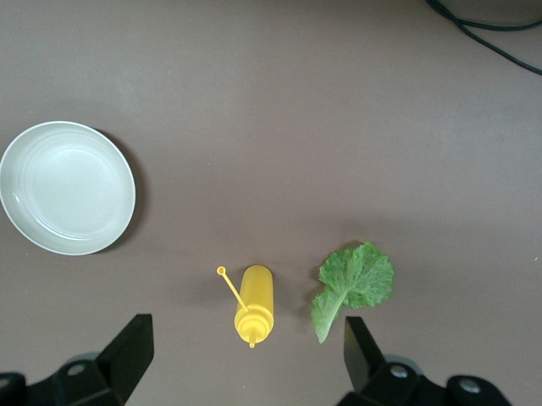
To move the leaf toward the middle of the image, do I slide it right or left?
Left
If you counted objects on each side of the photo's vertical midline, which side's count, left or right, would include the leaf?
Right
